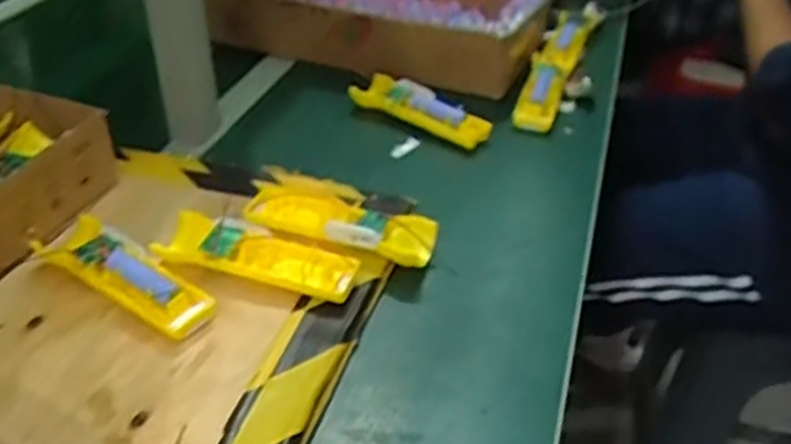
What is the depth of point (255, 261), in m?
0.625
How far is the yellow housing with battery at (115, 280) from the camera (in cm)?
60.9
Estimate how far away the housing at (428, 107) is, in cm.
87.2
